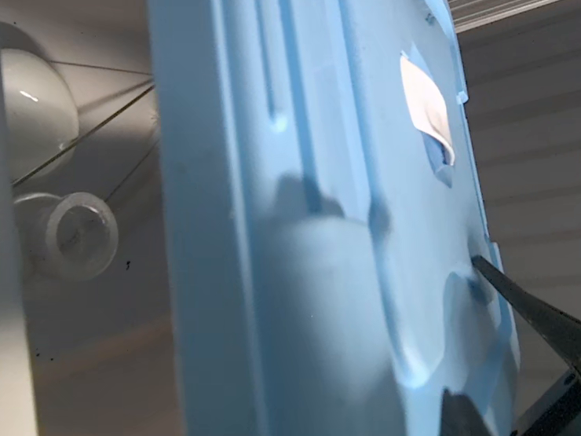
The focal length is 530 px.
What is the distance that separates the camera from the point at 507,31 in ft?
2.494

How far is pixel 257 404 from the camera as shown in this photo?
0.195 ft

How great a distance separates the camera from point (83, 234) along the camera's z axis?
9.78 inches

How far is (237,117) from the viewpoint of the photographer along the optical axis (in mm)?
62

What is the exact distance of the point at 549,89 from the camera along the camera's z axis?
72.2 centimetres

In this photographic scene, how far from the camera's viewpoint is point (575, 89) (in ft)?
2.301

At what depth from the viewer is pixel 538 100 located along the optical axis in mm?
733

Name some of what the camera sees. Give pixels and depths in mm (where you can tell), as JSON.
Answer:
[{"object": "white bowl", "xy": [36, 111], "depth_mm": 296}, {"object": "small clear beaker", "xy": [77, 234]}]

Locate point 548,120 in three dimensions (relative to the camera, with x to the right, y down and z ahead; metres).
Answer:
(0.379, -0.132, 0.725)

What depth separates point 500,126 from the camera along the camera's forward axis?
768 millimetres
